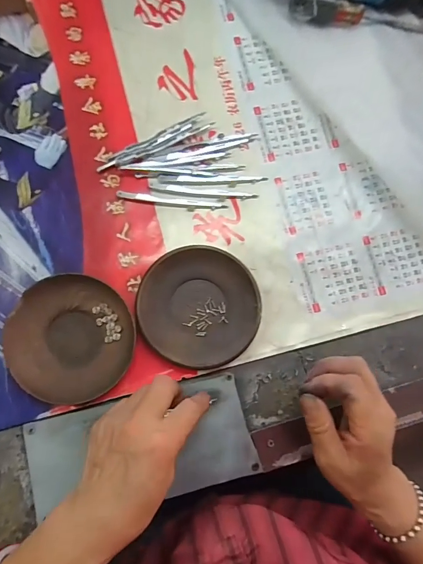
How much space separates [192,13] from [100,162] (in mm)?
194

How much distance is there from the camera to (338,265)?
0.371m

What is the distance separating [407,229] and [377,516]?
0.896ft

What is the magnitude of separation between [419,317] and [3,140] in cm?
45.4

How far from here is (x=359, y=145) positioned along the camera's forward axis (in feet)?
1.306

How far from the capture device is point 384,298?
368mm

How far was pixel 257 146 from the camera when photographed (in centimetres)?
38.7

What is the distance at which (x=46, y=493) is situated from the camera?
306 mm

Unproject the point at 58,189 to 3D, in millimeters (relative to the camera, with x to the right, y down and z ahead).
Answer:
(-153, -92, 364)

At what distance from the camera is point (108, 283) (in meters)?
0.346

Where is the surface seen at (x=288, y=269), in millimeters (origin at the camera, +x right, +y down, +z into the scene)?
(77, -11, 366)

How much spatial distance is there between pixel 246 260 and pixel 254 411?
0.147 m

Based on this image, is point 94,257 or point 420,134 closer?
point 94,257

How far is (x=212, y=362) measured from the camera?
1.071 feet

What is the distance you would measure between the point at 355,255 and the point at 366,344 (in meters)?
0.090

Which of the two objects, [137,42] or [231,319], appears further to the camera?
[137,42]

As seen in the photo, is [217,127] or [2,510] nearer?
[2,510]

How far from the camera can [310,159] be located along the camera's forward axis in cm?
39.1

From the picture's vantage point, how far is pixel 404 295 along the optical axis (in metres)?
0.370

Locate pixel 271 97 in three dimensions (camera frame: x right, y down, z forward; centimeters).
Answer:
(6.3, -19.5, 39.9)

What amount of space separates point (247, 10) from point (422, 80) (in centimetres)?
20.1
